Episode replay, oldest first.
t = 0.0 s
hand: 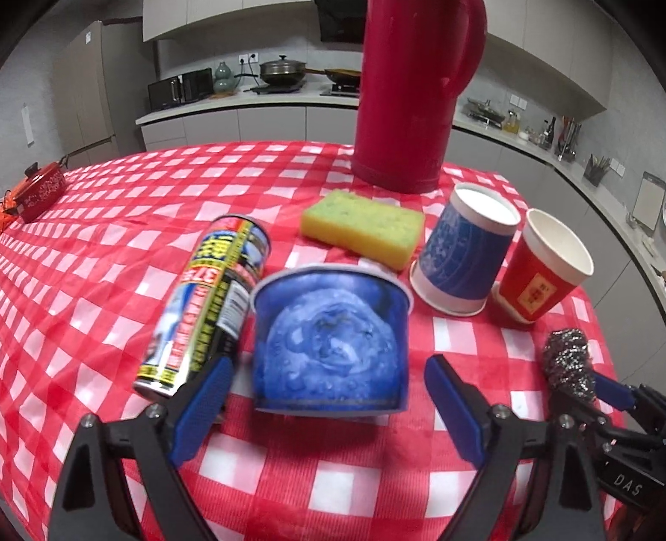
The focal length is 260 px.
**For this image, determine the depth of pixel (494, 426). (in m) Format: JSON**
{"estimate_m": 0.061}

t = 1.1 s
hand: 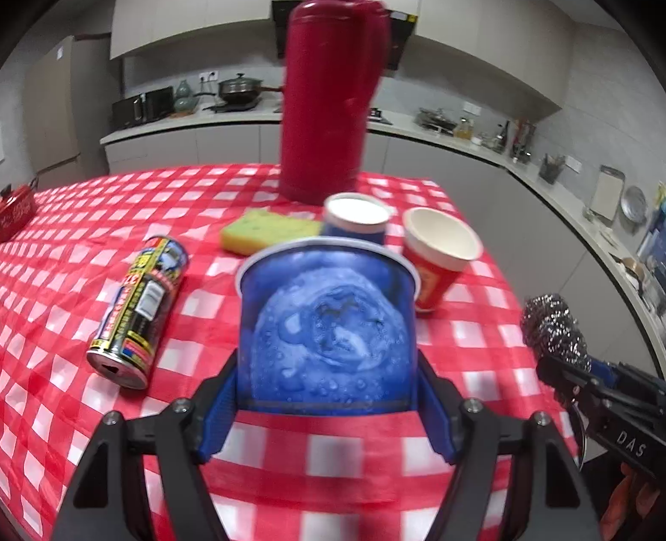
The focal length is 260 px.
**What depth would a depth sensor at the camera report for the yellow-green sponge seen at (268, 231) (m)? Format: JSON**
{"estimate_m": 0.271}

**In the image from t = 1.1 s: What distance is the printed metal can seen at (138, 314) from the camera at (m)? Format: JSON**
{"estimate_m": 0.148}

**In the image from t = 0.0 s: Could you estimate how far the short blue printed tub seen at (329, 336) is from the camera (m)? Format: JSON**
{"estimate_m": 0.087}

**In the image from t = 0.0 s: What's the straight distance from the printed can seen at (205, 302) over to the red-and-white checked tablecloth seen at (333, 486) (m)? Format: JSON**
{"estimate_m": 0.118}

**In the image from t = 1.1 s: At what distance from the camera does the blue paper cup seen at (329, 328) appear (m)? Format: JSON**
{"estimate_m": 0.073}

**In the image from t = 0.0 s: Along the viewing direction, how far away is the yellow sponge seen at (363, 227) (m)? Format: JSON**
{"estimate_m": 0.218}

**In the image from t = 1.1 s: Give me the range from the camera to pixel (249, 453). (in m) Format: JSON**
{"estimate_m": 0.131}

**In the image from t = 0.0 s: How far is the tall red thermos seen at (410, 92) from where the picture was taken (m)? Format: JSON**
{"estimate_m": 0.234}

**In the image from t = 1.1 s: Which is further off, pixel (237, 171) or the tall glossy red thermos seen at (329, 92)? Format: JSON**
{"estimate": "pixel (237, 171)"}

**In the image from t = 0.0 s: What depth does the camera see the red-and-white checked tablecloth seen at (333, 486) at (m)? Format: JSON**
{"estimate_m": 0.102}

